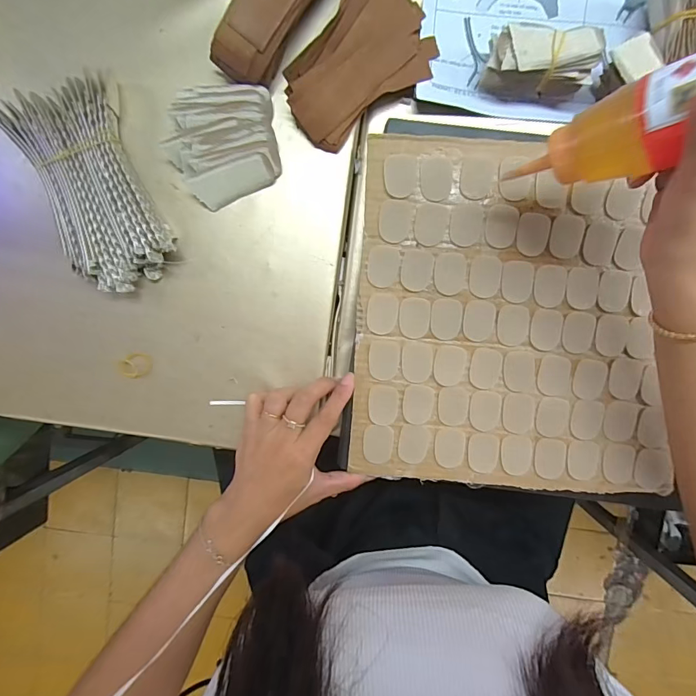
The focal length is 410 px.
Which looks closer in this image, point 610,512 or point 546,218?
point 546,218

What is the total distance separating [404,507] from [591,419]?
7.97 inches

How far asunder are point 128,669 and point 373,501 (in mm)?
248

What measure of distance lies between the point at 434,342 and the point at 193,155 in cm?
25.5

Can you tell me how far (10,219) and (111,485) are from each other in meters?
1.032

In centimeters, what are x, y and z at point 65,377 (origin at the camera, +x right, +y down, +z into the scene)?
(-27.1, 2.8, 39.6)

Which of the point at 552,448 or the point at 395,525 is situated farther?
the point at 395,525

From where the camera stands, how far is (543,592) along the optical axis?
0.494 meters

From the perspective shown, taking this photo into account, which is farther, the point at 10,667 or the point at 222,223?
the point at 10,667

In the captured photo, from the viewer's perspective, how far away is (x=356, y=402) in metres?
0.362

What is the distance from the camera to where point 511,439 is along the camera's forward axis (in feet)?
1.175

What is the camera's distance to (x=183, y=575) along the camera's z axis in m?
0.336

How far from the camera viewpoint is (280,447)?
343mm

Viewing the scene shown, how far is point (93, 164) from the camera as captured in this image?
0.343 meters

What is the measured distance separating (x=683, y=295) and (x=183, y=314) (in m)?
0.381

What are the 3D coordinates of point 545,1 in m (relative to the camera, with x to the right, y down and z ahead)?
(0.167, -0.293, 0.349)

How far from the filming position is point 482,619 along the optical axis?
23.2 centimetres

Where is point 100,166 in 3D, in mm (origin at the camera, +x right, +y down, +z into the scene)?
(-205, -151, 343)

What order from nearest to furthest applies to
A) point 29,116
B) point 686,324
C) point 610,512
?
1. point 686,324
2. point 29,116
3. point 610,512

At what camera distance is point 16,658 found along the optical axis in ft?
4.194

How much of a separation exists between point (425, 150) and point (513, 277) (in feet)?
0.420

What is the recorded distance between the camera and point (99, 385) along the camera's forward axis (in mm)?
395

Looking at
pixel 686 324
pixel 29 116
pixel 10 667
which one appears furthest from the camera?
pixel 10 667
